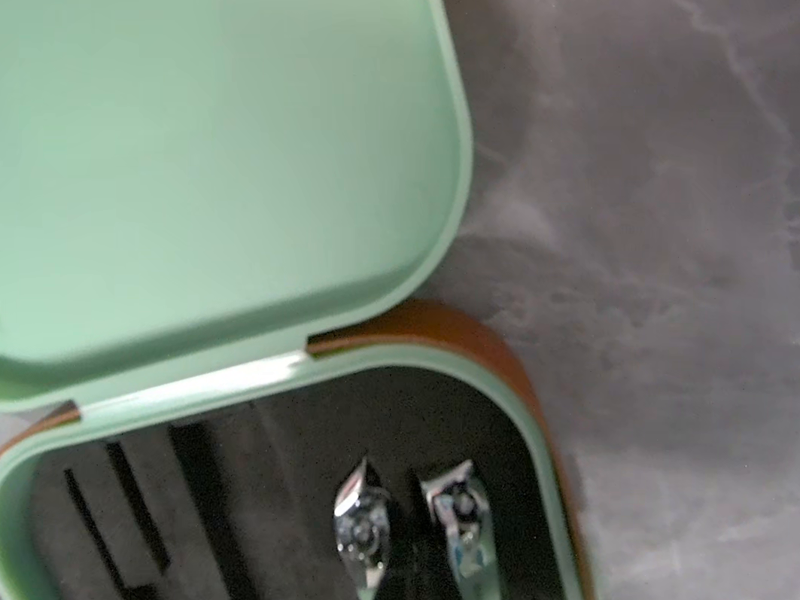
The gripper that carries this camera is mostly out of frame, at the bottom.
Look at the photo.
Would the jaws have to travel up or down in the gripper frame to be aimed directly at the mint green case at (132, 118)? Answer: up
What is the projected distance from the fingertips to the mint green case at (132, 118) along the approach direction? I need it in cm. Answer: 2.7
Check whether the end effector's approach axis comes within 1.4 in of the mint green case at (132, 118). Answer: No
